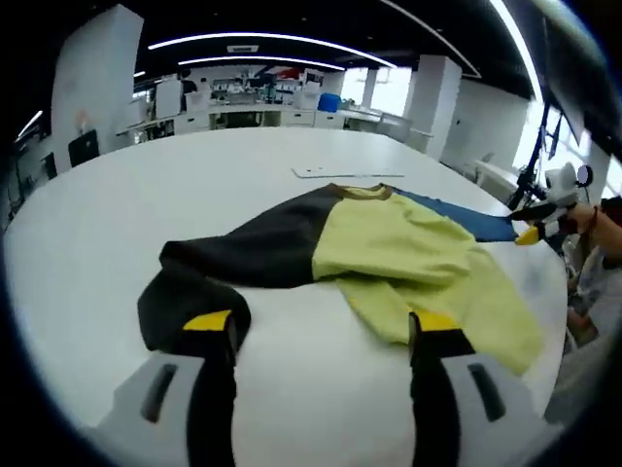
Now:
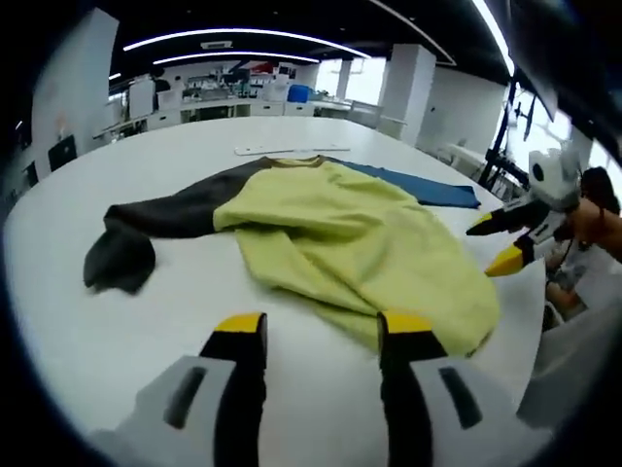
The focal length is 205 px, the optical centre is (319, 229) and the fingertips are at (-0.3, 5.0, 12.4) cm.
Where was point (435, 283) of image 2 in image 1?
[502, 323]
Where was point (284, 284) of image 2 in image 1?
[402, 339]
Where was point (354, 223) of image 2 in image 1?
[445, 273]
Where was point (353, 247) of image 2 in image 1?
[445, 296]
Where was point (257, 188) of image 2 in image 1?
[338, 225]
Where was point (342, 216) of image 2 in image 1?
[434, 266]
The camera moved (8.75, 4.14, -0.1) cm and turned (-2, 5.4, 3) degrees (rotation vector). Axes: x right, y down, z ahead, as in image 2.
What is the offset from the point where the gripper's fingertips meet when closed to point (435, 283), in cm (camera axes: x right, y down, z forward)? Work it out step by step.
Same point in image 1: (502, 323)
Lens distortion: too large to triangulate
Depth by eye ≈ 17.1 cm
Right of the camera ≈ 11.3 cm
Down from the camera ≈ 5.3 cm
Offset = (right, down, depth) - fingertips = (11.3, 5.3, 17.1) - (-0.3, 5.0, 12.4) = (11.6, 0.3, 4.7) cm
Is that point where the fingertips would close? no
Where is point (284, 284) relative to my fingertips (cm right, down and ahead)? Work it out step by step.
Same point in image 1: (402, 339)
Lens distortion: too large to triangulate
Depth by eye ≈ 15.6 cm
Right of the camera ≈ -2.8 cm
Down from the camera ≈ 4.4 cm
Offset = (right, down, depth) - fingertips = (-2.8, 4.4, 15.6) - (-0.3, 5.0, 12.4) = (-2.5, -0.6, 3.2) cm
Is that point where the fingertips would close? no
